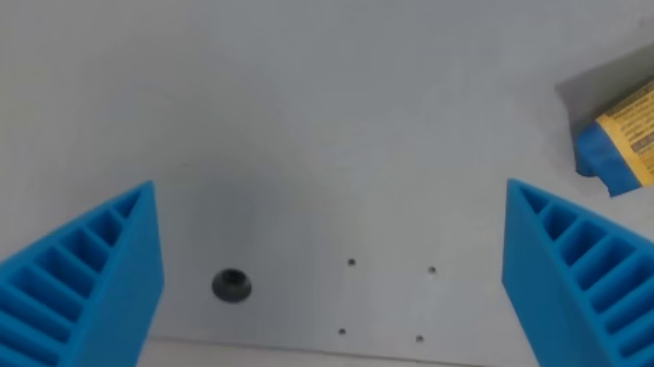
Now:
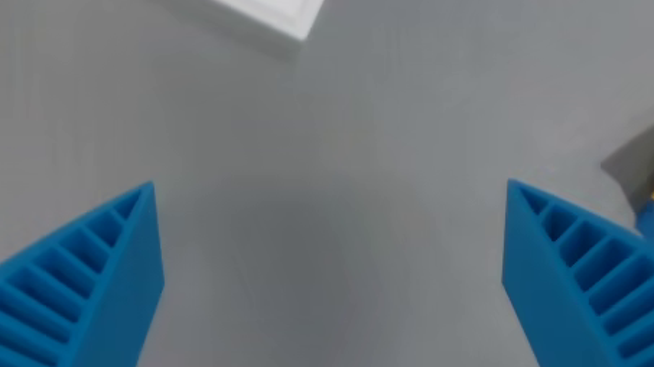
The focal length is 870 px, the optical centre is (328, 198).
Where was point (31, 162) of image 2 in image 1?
out of view
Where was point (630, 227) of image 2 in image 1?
[565, 152]
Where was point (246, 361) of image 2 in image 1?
[180, 193]
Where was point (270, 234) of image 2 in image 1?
[239, 71]
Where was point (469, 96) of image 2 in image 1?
out of view
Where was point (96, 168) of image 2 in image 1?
out of view
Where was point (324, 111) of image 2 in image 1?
out of view
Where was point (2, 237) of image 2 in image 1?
out of view
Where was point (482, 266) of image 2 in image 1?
[426, 156]
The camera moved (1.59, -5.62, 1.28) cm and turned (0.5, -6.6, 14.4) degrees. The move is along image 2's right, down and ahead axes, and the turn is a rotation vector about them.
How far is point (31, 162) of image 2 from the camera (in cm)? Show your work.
In image 1: out of view, so can't triangulate
Estimated depth ≈ 32.5 cm
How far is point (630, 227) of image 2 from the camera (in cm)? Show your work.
In image 1: (565, 152)
Lens distortion: small
Without the rotation = (565, 152) rotated by (-0.5, 6.6, -14.4) degrees = (656, 85)
Disparity in y = 85 − 227 = -142 px
Pixels from centre = 85 − 198 = -113 px
Depth = (focal length × move down − pixels from centre × move ahead) / disparity = (870 × (-5.62) − (-113) × 1.28) / (-142) = (-4889.4 − (-144.64)) / (-142) = -4744.76 / (-142) = 33.4 cm
